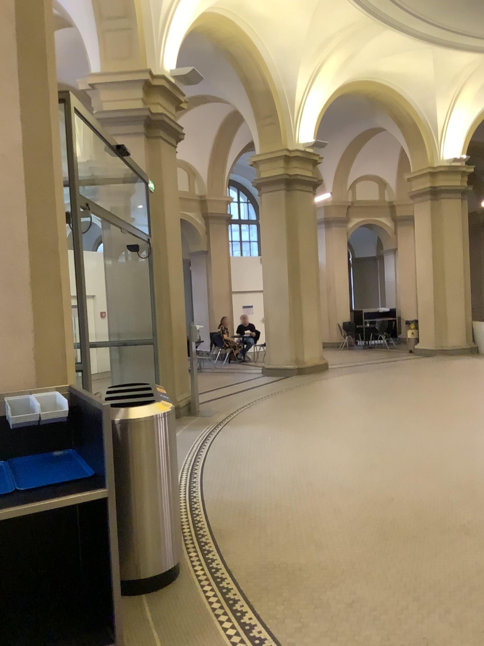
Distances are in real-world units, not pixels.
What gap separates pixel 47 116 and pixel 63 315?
3.75 ft

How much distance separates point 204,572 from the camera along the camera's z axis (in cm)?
310

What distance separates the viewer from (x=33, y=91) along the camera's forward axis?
2.96 m

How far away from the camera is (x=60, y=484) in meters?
2.17

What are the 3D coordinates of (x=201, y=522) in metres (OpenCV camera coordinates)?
(-0.29, 1.42, 3.77)

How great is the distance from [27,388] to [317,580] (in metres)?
1.90

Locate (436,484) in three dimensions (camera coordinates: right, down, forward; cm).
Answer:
(156, 132, 430)

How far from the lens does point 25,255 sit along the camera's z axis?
283cm

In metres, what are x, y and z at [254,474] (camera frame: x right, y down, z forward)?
(0.10, 1.36, 4.74)

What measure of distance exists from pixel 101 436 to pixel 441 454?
3761 mm

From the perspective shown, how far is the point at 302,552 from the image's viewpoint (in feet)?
10.8

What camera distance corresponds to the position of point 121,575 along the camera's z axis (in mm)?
2930

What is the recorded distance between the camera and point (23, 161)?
9.28 feet

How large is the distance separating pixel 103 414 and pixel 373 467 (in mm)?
3215

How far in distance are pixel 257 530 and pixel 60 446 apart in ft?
5.15

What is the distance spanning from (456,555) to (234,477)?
6.68 ft

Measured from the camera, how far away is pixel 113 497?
2.23 metres

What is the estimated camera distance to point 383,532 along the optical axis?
3.50 metres
